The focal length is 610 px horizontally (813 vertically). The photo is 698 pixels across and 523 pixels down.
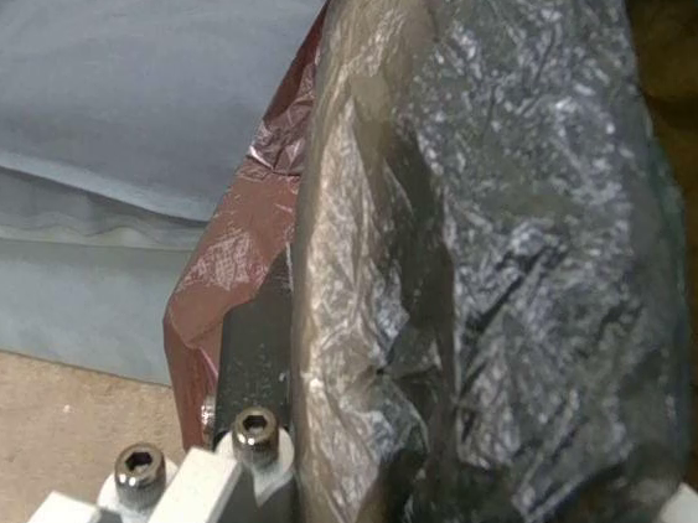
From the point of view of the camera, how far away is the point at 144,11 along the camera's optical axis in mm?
418

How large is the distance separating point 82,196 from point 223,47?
0.134 m

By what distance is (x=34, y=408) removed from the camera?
0.612 m

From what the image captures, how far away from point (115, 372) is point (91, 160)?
27.2 cm

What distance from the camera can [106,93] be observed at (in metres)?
0.382

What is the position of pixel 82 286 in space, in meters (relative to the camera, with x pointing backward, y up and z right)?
(-0.534, -0.018, -0.247)

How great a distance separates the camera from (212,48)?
1.258 feet

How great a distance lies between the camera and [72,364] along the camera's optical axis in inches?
24.95

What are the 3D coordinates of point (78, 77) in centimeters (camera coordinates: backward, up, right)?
(-38.9, 9.4, -18.4)

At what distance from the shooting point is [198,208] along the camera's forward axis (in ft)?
1.302

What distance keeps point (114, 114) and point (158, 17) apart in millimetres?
66

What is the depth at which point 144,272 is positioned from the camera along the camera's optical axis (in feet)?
1.622

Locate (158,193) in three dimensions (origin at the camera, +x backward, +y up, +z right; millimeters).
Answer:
(-394, 34, -129)

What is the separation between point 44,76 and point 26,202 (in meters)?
0.080

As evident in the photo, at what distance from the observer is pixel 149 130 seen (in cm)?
37.9

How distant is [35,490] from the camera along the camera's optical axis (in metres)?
0.558
